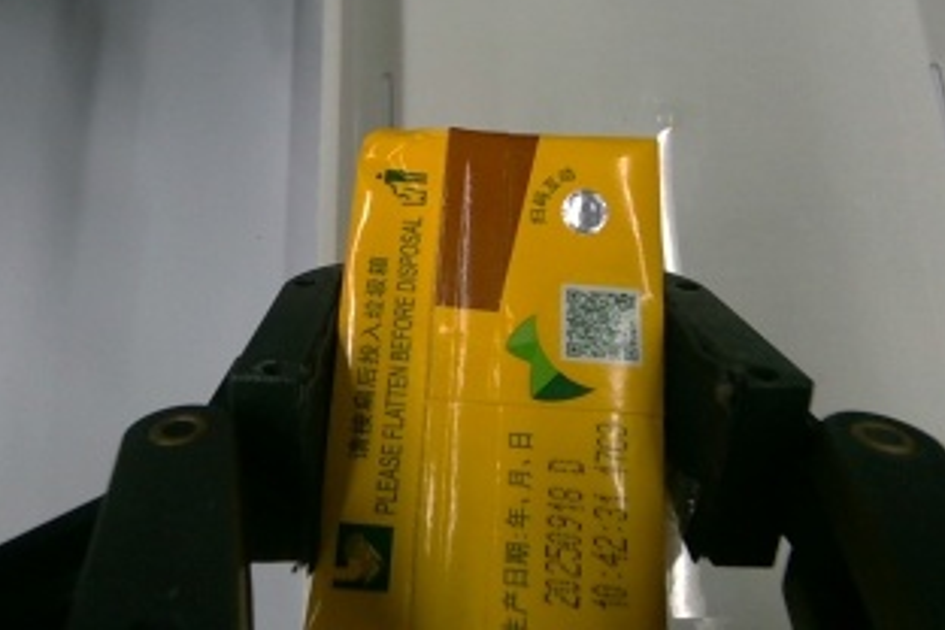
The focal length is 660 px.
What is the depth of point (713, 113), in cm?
21.1
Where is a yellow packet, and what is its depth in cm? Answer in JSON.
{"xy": [492, 519], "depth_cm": 7.7}
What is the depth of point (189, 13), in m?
0.218
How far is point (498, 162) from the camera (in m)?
0.091
